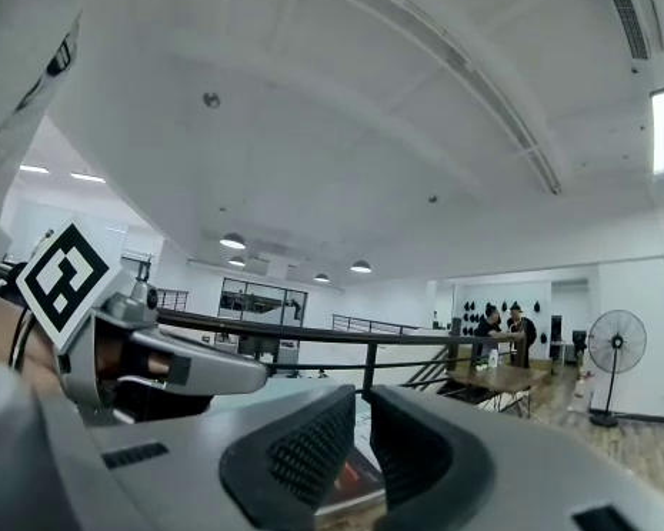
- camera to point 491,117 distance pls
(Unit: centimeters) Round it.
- about 194 cm
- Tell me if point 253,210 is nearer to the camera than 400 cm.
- nope
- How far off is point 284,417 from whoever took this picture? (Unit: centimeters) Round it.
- about 7 cm
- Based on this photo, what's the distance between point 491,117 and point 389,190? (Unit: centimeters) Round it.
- about 227 cm
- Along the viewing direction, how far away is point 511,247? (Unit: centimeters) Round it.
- about 306 cm
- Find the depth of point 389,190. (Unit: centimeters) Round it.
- about 403 cm
